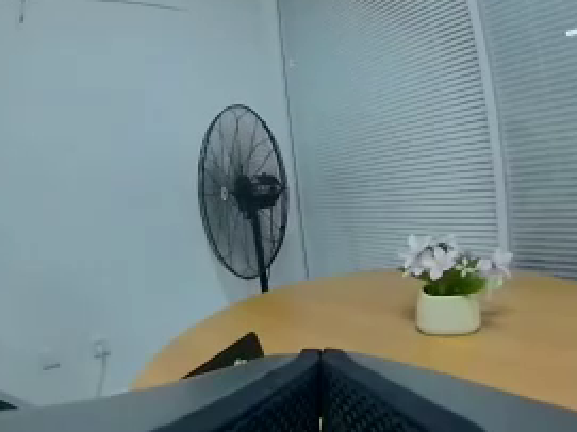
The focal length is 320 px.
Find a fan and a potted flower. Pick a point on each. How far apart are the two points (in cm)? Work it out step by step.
Fan: at (241, 177), depth: about 142.9 cm
Potted flower: at (450, 273), depth: about 54.7 cm
Offset across the image: about 63.0 cm
Depth offset = 142.9 - 54.7 = 88.2 cm
Distance = sqrt(offset across the image^2 + depth offset^2) = sqrt(63.0^2 + 88.2^2) = 108.4 cm
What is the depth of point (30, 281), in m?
1.151
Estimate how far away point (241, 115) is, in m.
1.422
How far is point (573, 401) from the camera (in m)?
0.307
